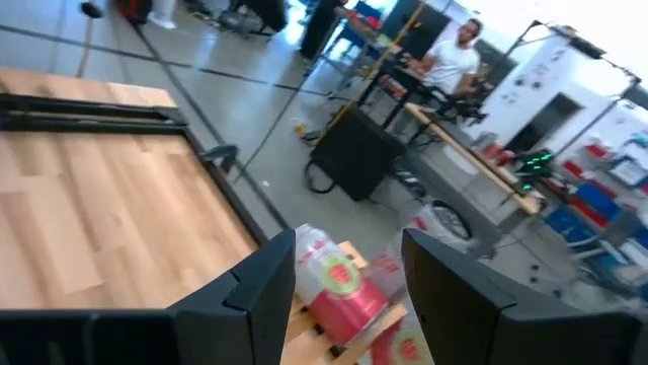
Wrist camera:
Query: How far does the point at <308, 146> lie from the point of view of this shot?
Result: ~300 cm
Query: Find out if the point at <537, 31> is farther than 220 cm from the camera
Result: yes
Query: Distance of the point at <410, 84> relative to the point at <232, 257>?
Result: ~282 cm
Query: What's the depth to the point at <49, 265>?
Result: ~40 cm
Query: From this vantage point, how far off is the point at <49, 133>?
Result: ~54 cm
